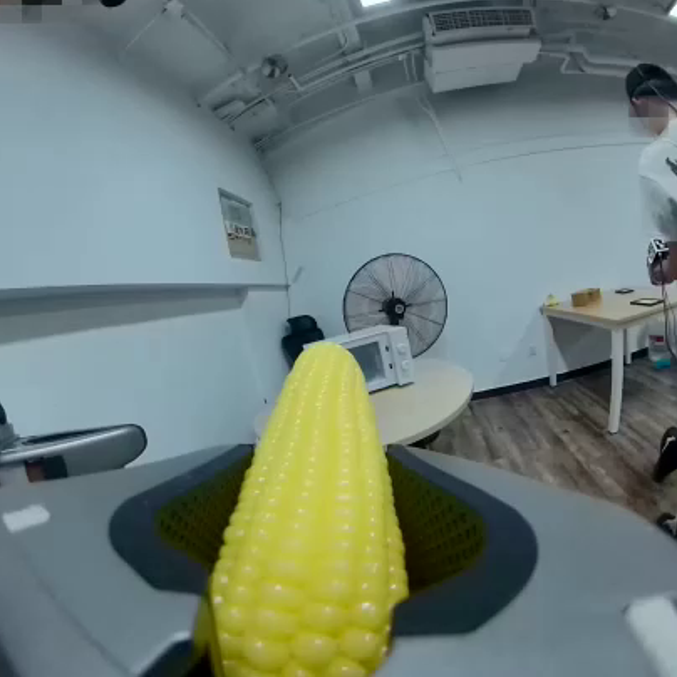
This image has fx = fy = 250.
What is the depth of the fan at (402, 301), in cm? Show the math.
Physical size ≈ 76.7 cm
Endpoints: (349, 281), (447, 318)
Size in the image = √((447 − 349)² + (318 − 281)²) = 105 px
Depth = focal length × physical size / size in the image = 250 × 76.7 / 105 = 182.6 cm
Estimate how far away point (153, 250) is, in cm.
111.3
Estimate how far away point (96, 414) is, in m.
0.824
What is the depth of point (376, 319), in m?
1.808
